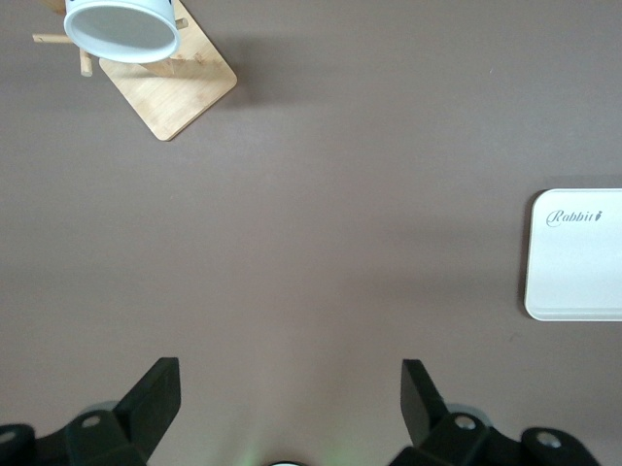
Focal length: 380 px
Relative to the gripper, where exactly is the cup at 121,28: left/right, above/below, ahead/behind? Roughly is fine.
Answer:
left by 0.17m / up by 0.24m / forward by 0.21m
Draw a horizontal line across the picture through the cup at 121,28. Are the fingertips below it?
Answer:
yes
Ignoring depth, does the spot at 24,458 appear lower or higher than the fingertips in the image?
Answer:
lower
